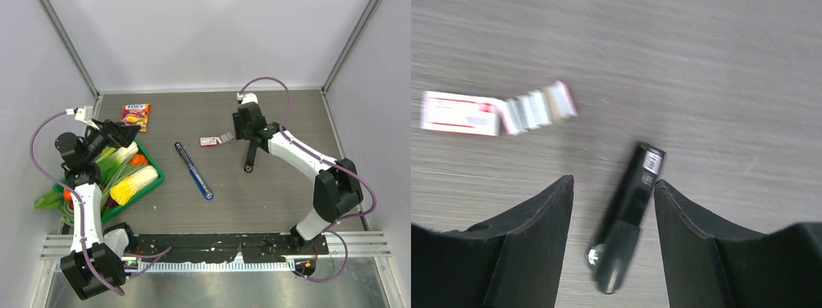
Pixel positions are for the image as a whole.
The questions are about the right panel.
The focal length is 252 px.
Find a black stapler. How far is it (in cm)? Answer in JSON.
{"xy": [629, 215], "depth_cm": 23.4}
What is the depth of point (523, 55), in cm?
27.6
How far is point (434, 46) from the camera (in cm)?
26.5
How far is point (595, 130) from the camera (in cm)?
28.4
